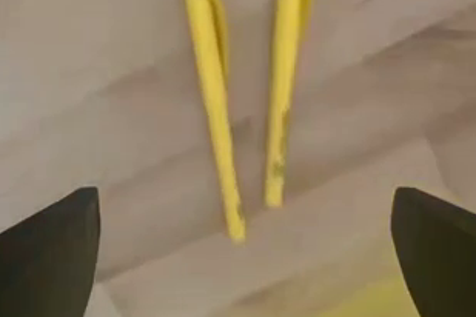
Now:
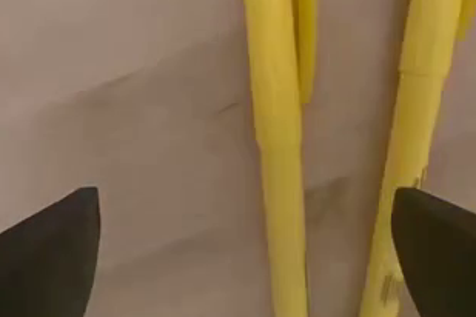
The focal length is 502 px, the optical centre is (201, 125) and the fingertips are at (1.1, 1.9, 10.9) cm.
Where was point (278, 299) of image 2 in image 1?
[221, 181]
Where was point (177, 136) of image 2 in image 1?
[162, 104]
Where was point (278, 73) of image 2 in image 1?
[210, 72]
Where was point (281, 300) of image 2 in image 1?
[223, 181]
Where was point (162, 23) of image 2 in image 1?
[149, 45]
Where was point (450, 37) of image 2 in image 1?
[294, 44]
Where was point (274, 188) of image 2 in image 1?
[215, 125]
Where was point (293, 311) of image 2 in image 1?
[229, 188]
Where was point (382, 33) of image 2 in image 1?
[265, 38]
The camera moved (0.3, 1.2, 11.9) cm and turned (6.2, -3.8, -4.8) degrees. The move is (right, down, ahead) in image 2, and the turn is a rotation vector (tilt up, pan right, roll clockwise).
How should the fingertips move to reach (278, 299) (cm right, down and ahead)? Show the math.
Match in image 1: (221, 181)
Lens distortion: small
Without the rotation = (221, 181) rotated by (-6.2, 3.8, 4.8) degrees = (248, 240)
Parallax in y = 240 - 299 = -59 px
Pixels from centre = 240 - 125 = 115 px
Depth = (focal length * move down - pixels from centre * move ahead) / parallax = (502 * 1.2 - 115 * 11.9) / (-59) = (602.4 - 1368.5) / (-59) = -766.1 / (-59) = 13.0 cm
Right of the camera = (x - centre x) * depth / focal length = (278 - 201) * 13.0 / 502 = 2.0 cm
Down from the camera = (y - centre y) * depth / focal length = (299 - 125) * 13.0 / 502 = 4.5 cm
From the fingertips = (right, down, depth) - fingertips = (2.0, 4.5, 13.0) - (1.1, 1.9, 10.9) = (0.9, 2.6, 2.1) cm
If I closed now, would that point be between the fingertips? no
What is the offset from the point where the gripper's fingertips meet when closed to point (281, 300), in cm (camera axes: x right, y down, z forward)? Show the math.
Match in image 1: (223, 181)
Lens distortion: small
Without the rotation = (223, 181) rotated by (-6.2, 3.8, 4.8) degrees = (250, 240)
Parallax in y = 240 - 300 = -60 px
Pixels from centre = 240 - 125 = 115 px
Depth = (focal length * move down - pixels from centre * move ahead) / parallax = (502 * 1.2 - 115 * 11.9) / (-60) = (602.4 - 1368.5) / (-60) = -766.1 / (-60) = 12.8 cm
Right of the camera = (x - centre x) * depth / focal length = (281 - 201) * 12.8 / 502 = 2.0 cm
Down from the camera = (y - centre y) * depth / focal length = (300 - 125) * 12.8 / 502 = 4.5 cm
From the fingertips = (right, down, depth) - fingertips = (2.0, 4.5, 12.8) - (1.1, 1.9, 10.9) = (0.9, 2.6, 1.9) cm
If I closed now, would that point be between the fingertips? no
